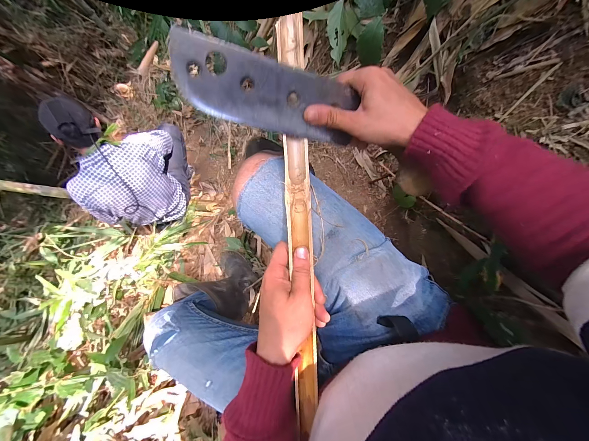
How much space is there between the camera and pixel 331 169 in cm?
75.7

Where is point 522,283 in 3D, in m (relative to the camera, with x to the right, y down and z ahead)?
(0.332, 0.092, 0.365)

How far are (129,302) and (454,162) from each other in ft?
4.841

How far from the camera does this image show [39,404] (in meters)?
0.870

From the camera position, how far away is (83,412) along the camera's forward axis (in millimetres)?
690

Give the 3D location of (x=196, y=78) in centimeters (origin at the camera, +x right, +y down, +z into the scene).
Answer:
(-9.8, -14.3, 25.2)

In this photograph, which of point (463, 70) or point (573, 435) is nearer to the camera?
point (573, 435)

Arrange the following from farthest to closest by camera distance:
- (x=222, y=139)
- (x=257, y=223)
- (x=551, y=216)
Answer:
(x=222, y=139) → (x=257, y=223) → (x=551, y=216)

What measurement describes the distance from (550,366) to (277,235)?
0.267 meters

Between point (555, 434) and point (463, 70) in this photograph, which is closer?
point (555, 434)

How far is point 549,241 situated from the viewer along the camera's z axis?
24.1cm

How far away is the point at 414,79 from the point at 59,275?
1985mm

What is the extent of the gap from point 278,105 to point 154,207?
124.9 cm

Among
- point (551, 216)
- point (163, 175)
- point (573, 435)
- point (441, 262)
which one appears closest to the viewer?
point (573, 435)

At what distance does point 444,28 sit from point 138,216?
139.5 cm

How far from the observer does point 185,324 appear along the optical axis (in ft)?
1.485

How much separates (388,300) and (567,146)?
0.307 metres

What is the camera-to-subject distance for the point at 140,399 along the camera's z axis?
0.643 meters

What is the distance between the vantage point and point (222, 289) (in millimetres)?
669

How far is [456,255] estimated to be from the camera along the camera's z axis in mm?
473

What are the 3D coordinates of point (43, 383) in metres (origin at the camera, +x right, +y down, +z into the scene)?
(-0.676, 0.441, 0.674)

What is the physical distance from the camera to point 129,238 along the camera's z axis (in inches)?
63.68

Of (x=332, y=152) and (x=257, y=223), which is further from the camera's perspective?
(x=332, y=152)
